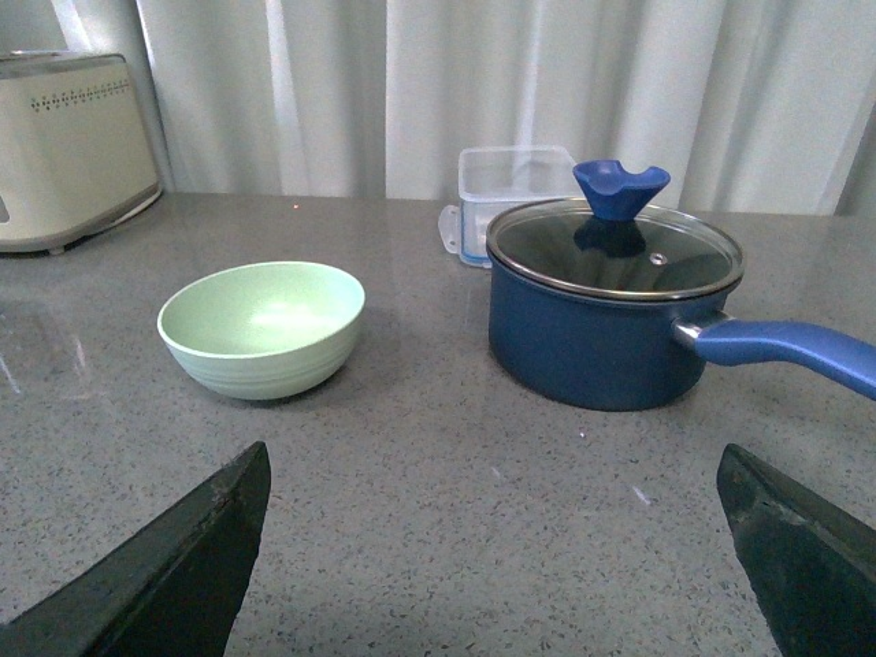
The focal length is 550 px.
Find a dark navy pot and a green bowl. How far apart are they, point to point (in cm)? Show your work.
Dark navy pot: at (612, 318), depth ≈ 31.1 cm
Green bowl: at (262, 329), depth ≈ 41.8 cm
Difference in the image plane ≈ 23.5 cm
Depth difference = 41.8 - 31.1 = 10.7 cm
Straight-line distance = √(difference in the image plane² + depth difference²) = √(23.5² + 10.7²) = 25.8 cm
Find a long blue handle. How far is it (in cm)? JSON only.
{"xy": [787, 351], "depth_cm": 26.0}
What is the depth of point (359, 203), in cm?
72.4
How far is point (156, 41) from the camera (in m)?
0.650
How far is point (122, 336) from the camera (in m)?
0.435
